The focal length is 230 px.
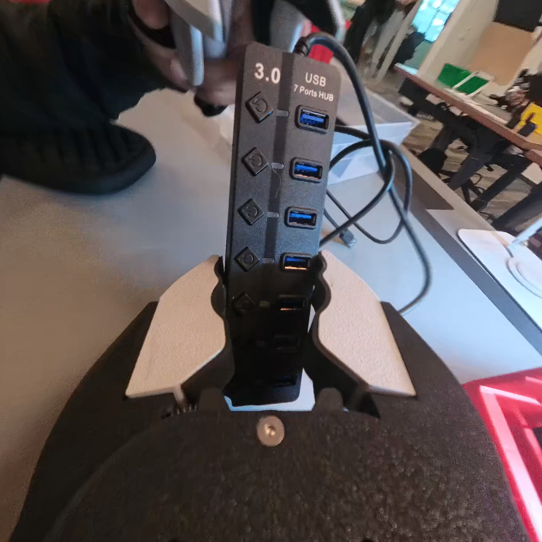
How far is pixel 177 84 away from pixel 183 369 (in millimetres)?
251

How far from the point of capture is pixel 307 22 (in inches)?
5.38

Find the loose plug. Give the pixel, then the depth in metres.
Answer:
(349, 239), 0.307 metres

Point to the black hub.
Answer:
(281, 164)

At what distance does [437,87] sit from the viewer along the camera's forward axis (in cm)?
156.8

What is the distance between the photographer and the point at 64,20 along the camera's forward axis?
201 mm

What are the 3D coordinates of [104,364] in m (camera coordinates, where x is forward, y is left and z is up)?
(0.067, 0.049, -0.028)

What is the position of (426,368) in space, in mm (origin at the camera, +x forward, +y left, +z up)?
(66, -45, -28)

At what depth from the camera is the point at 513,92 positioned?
5.168ft

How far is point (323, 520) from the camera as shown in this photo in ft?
0.126

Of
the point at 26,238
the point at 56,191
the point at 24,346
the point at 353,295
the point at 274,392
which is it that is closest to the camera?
the point at 353,295

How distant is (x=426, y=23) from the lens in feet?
13.184

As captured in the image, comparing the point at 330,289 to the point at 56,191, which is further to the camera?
the point at 56,191

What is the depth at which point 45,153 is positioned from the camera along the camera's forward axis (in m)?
0.241

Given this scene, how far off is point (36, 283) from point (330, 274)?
0.755 feet

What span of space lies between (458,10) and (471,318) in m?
5.547

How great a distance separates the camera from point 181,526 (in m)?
0.038

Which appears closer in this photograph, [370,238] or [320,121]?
[320,121]

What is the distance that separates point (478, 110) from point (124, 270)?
6.464 feet
